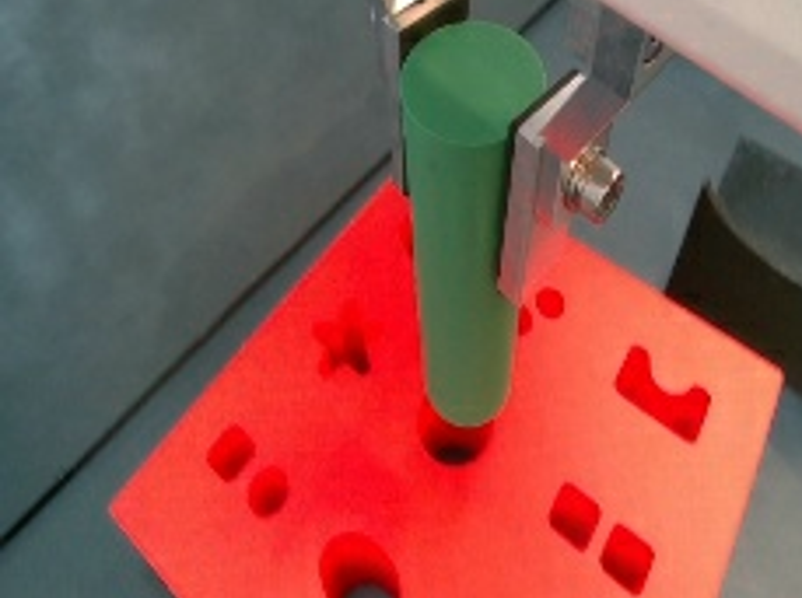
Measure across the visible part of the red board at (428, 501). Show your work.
True size: about 24.5 cm
Opposite edges: (180, 423), (717, 592)
Apparent size = sqrt((717 - 180)^2 + (592 - 423)^2) = 563 px
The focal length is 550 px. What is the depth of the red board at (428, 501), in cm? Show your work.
Depth = focal length * true size / apparent size = 550 * 24.5 / 563 = 23.9 cm
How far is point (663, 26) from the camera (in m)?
0.069
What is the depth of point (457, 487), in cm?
24.4
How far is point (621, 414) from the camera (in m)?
0.260
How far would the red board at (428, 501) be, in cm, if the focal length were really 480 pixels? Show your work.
Depth = focal length * true size / apparent size = 480 * 24.5 / 563 = 20.9 cm
